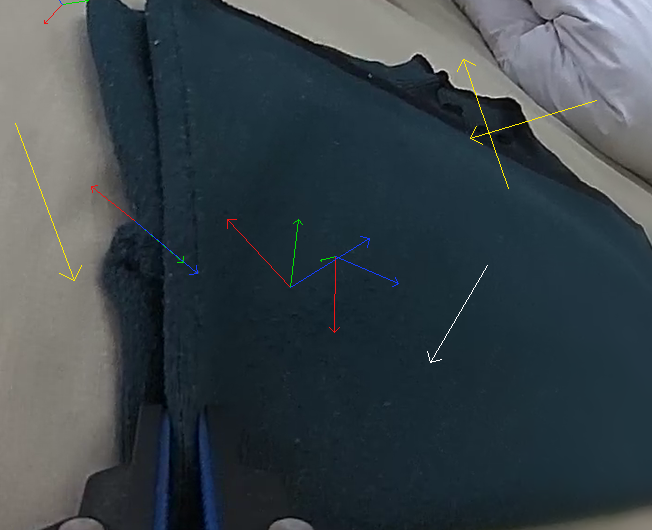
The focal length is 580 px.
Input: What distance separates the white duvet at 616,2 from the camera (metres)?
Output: roughly 0.533m
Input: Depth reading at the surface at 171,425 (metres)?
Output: roughly 0.116m
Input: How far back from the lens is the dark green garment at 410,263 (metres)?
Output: roughly 0.214m
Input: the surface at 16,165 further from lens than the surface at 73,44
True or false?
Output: false
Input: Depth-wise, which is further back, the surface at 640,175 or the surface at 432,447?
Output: the surface at 640,175
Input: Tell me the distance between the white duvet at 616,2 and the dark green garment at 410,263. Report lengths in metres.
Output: roughly 0.526m
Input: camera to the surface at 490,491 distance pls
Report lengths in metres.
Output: roughly 0.175m
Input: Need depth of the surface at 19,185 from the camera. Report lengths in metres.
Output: roughly 0.144m
